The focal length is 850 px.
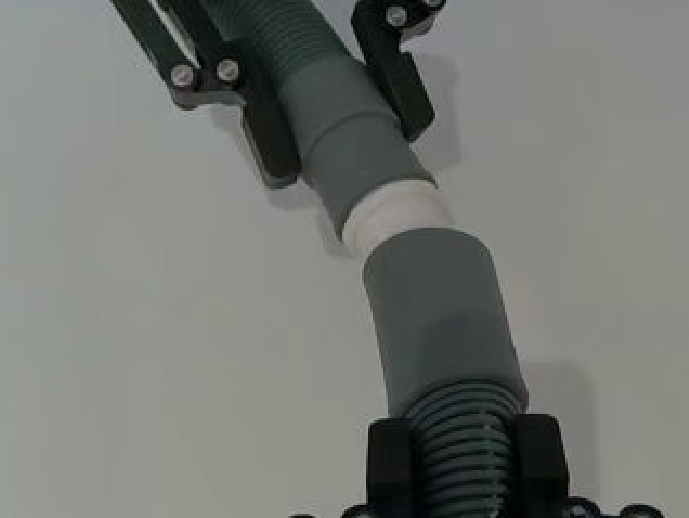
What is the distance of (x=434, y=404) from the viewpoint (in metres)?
0.162

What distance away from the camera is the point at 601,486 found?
25.0 centimetres

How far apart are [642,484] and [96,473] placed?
166 millimetres

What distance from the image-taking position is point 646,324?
284mm

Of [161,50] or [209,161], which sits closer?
[161,50]

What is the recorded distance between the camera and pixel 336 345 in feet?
0.925

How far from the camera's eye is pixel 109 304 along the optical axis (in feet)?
0.957

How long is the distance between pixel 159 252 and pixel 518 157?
138mm

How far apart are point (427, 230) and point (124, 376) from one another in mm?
140

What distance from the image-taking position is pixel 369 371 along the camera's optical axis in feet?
0.905

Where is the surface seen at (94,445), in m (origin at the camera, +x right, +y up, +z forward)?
(-0.076, -0.057, 0.262)

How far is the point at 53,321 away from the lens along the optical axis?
0.945 feet

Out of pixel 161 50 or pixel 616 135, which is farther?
pixel 616 135

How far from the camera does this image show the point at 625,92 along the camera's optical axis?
1.146 ft

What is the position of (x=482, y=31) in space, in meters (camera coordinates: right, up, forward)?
(0.059, 0.096, 0.369)

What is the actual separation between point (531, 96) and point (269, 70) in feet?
0.588

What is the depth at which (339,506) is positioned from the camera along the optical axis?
9.79 inches

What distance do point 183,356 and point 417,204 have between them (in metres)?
0.130

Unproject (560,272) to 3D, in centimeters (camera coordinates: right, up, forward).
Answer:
(7.6, -0.5, 29.7)

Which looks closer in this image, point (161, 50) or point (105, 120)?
point (161, 50)

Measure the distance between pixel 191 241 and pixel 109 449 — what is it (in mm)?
80
